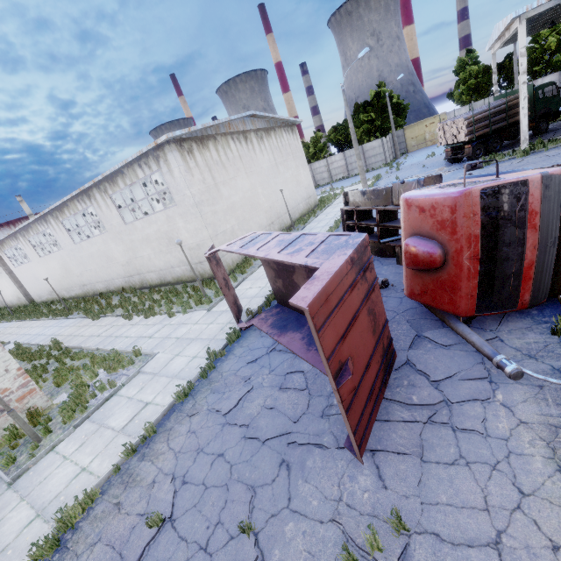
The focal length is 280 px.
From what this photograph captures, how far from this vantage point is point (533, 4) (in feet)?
53.0

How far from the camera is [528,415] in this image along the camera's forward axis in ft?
14.9

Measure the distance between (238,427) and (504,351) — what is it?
5872 millimetres

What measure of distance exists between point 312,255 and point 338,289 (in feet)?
4.15

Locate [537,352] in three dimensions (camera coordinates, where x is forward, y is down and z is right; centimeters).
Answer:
(547, 141, 502)

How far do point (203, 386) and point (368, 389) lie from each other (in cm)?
495

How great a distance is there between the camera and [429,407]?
17.2ft

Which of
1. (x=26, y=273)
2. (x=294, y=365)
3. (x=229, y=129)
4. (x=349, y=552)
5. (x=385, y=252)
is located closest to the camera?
(x=349, y=552)

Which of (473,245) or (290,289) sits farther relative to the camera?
(290,289)

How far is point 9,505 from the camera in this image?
6617 mm

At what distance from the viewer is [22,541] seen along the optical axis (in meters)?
5.63

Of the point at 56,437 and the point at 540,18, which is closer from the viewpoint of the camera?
the point at 56,437

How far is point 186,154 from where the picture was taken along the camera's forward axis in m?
15.3

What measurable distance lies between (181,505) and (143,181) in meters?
22.5

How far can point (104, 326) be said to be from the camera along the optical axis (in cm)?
1684

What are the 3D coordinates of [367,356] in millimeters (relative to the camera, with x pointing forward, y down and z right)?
(5219, 1411, 1623)

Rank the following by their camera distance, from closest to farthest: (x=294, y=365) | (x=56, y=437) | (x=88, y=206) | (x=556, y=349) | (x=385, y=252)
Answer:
1. (x=556, y=349)
2. (x=294, y=365)
3. (x=56, y=437)
4. (x=385, y=252)
5. (x=88, y=206)

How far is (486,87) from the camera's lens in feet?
131

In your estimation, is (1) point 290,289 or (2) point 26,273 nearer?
(1) point 290,289

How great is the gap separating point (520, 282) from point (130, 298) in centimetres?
2136

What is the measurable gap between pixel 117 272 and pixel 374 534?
24093mm

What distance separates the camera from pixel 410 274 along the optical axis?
7.27 m

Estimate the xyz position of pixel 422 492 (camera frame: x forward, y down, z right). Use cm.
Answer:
(410, 309, 207)
